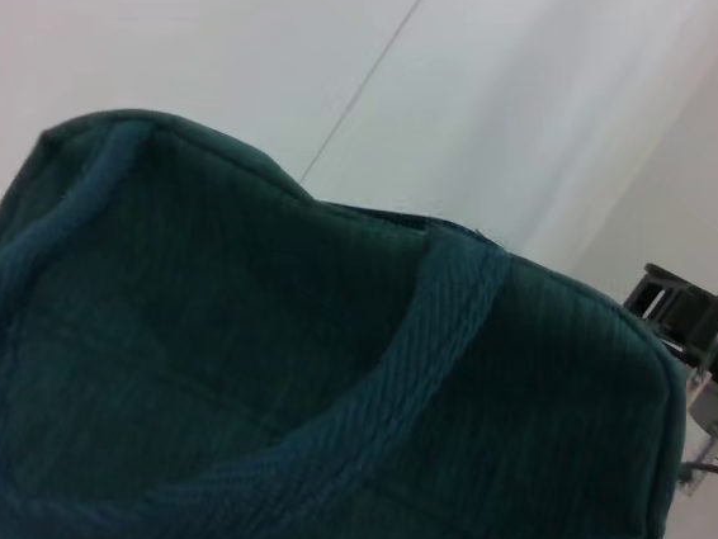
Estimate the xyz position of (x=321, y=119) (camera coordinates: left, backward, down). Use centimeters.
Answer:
(3.1, -64.2, -12.5)

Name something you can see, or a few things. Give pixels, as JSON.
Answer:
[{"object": "handle strap", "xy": [426, 360]}]

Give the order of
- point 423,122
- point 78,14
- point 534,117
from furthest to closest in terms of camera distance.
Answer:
1. point 534,117
2. point 423,122
3. point 78,14

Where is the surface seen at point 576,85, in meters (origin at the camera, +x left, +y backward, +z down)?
(-0.284, -1.016, -0.241)

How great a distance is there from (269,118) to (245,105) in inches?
1.26

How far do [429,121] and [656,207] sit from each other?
876 millimetres

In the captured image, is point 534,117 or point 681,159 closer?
point 534,117

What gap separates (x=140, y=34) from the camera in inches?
18.15

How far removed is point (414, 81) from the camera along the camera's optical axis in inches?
28.19

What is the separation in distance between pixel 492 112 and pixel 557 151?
25.9cm

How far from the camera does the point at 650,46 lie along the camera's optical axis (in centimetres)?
114.9

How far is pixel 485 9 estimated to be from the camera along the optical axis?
0.74m

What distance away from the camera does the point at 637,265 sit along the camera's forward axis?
1.49 m

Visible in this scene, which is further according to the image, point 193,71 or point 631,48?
point 631,48

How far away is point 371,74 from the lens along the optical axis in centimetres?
66.0

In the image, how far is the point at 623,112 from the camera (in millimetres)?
1224

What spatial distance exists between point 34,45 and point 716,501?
50.77 inches

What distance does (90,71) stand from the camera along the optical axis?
0.45 m
